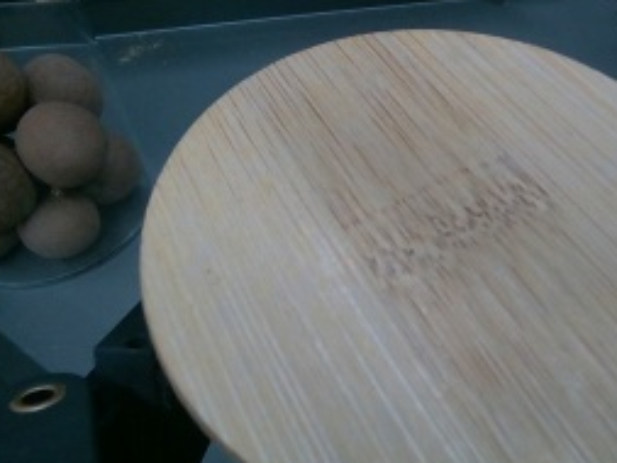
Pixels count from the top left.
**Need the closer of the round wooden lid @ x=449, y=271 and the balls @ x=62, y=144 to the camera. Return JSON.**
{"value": "round wooden lid"}

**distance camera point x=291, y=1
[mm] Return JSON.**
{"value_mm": 235}

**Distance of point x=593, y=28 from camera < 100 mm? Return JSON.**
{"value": false}

